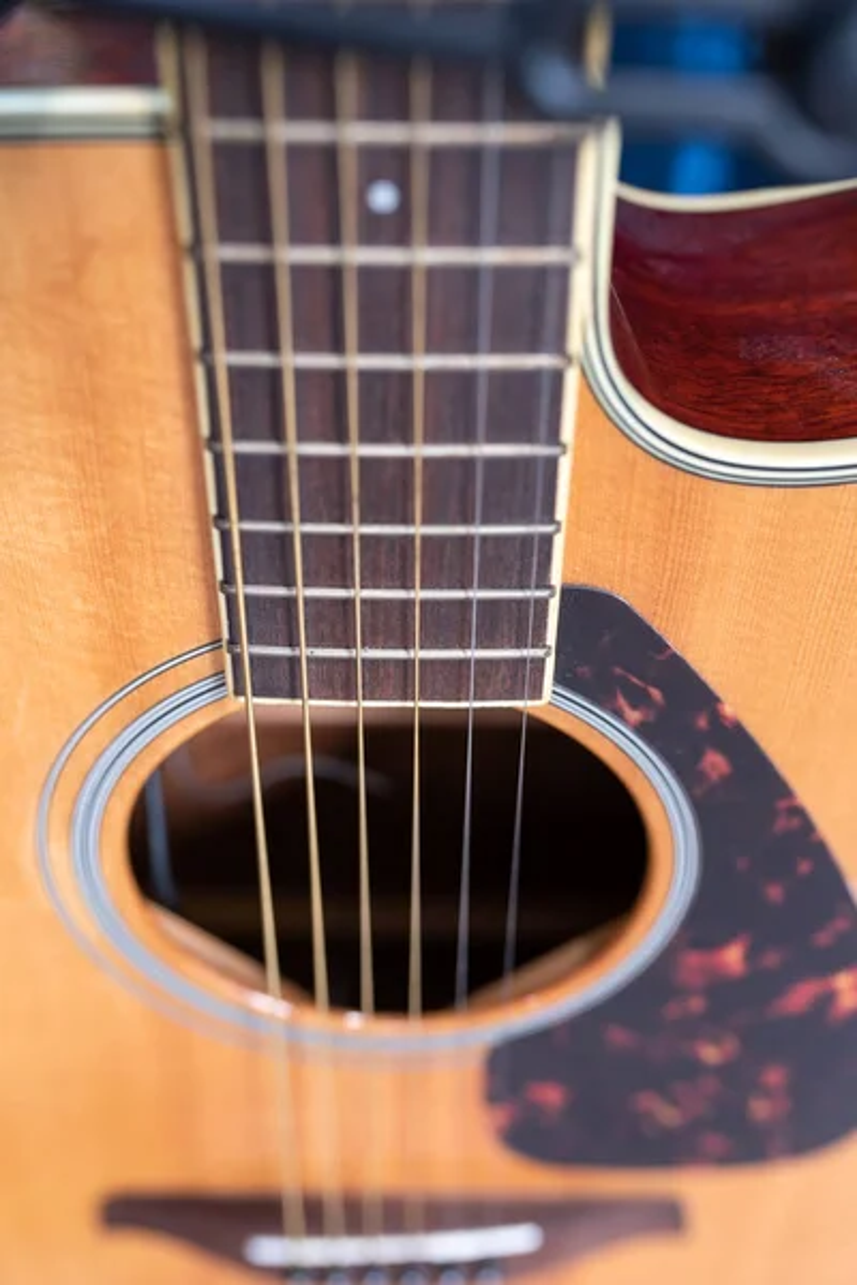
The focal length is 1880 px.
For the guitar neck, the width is six centimetres.
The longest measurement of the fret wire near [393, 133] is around five centimetres.
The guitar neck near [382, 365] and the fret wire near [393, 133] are four centimetres apart.
